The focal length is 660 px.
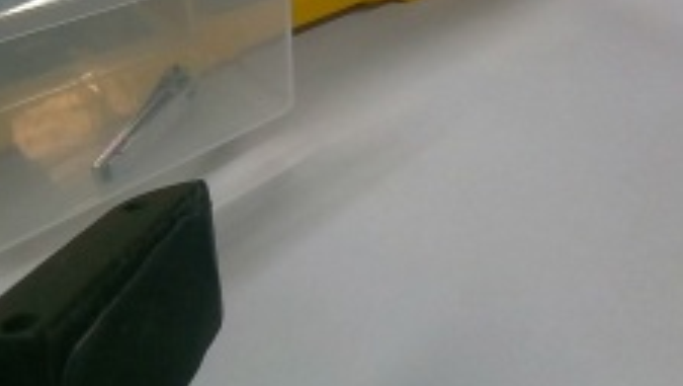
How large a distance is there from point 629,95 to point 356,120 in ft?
0.447

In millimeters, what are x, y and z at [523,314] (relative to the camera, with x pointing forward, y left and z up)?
(210, -60, -40)

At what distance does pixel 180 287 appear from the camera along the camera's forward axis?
0.293 feet

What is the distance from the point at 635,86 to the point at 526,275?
0.146 m

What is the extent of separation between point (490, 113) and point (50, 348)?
0.251 m

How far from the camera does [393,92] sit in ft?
0.997

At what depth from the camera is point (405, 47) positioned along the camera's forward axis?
33.3cm

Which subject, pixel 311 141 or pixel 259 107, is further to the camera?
pixel 311 141

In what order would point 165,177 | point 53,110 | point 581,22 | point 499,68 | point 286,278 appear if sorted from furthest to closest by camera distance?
point 581,22 → point 499,68 → point 165,177 → point 286,278 → point 53,110

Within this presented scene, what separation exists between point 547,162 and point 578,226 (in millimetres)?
38

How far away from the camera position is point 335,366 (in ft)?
0.650

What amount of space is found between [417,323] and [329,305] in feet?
0.094

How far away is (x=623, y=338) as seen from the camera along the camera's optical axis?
7.97 inches

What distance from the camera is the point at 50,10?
16.4cm

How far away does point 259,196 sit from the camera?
0.252 meters

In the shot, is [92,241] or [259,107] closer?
[92,241]

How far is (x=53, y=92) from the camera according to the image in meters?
0.189

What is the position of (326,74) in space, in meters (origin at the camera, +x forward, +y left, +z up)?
(0.314, 0.006, 0.056)

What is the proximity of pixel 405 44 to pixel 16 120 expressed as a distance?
19.9 centimetres

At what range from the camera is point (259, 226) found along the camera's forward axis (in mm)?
240

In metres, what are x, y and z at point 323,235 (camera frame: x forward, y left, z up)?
(0.237, 0.005, -0.015)

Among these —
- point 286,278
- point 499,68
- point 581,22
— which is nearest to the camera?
point 286,278

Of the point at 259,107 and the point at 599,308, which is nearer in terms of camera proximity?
the point at 599,308
